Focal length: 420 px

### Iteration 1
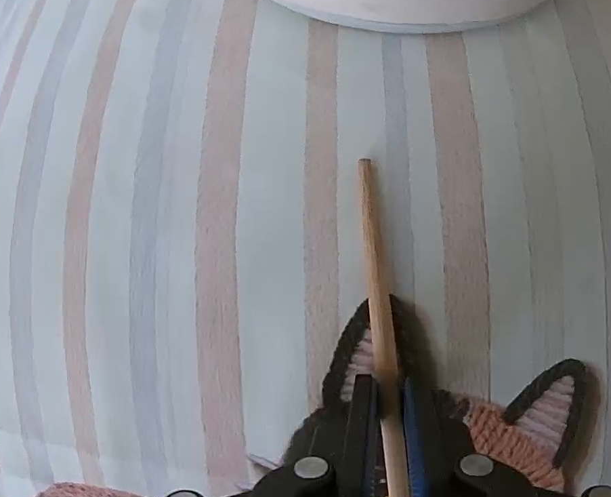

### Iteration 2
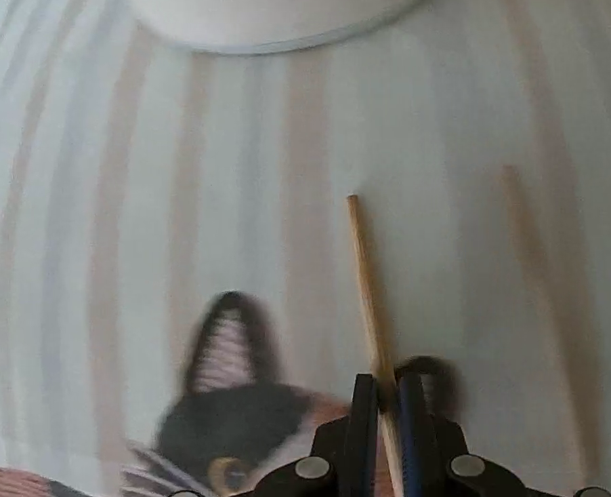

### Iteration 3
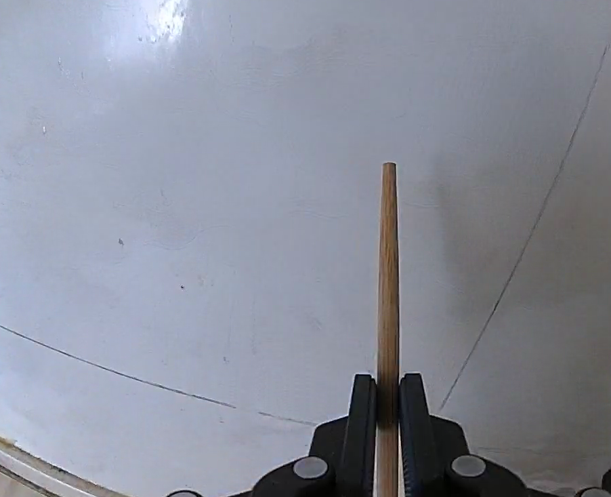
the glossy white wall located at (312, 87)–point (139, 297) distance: 13.1 centimeters
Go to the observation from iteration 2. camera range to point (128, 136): 16.2 centimeters
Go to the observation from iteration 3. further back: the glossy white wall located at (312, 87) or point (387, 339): the glossy white wall located at (312, 87)
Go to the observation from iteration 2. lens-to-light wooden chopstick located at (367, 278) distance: 13.3 centimeters
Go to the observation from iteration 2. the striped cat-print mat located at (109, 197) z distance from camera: 15.5 centimeters
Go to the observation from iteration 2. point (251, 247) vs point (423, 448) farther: point (251, 247)
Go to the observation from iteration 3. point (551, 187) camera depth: 14.3 centimeters
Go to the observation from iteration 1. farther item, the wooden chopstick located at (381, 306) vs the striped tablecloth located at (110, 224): the striped tablecloth
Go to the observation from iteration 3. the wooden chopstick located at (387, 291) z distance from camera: 12.2 centimeters
